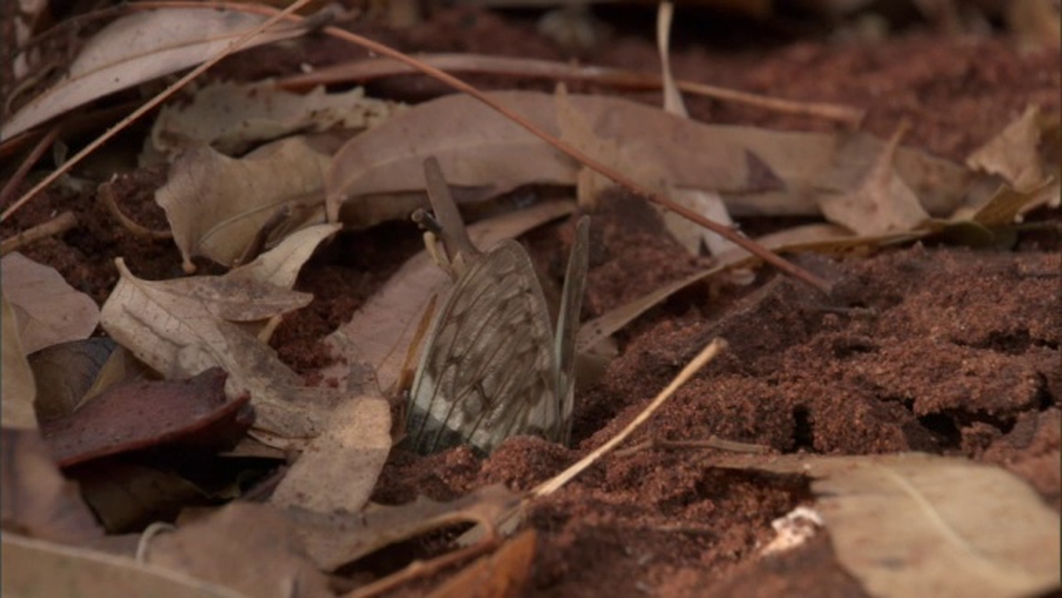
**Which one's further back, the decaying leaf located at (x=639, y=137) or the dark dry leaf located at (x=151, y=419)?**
The decaying leaf.

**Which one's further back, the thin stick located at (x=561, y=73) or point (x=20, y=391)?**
The thin stick located at (x=561, y=73).

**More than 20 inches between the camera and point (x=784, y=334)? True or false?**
False.

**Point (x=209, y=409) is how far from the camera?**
Approximately 26.2 centimetres.

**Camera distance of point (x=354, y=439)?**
Approximately 26.7 centimetres.

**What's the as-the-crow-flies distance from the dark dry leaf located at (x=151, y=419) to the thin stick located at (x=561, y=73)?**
Approximately 13.4 centimetres.

